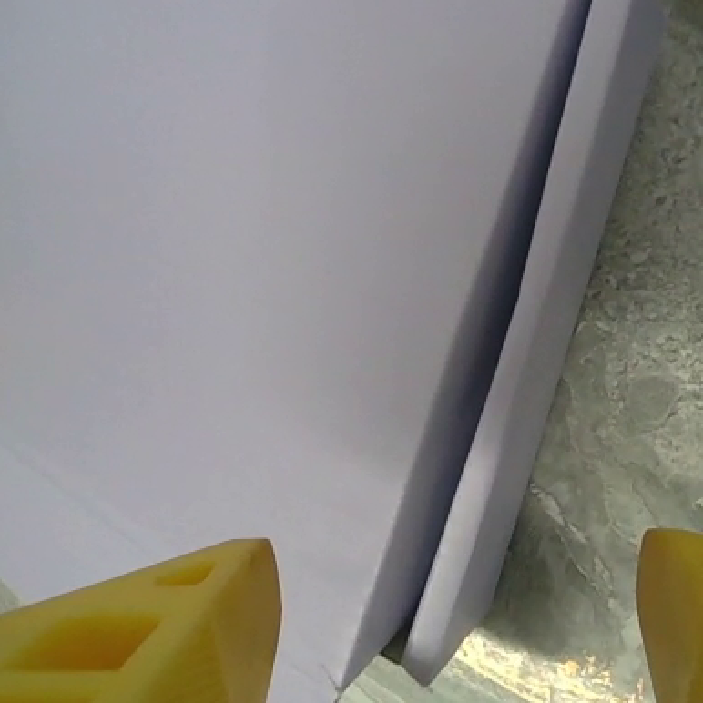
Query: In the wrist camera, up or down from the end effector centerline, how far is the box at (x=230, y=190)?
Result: Up: 3 cm
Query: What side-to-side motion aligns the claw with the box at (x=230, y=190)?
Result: Left: 5 cm
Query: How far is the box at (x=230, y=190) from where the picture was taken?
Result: 15 cm
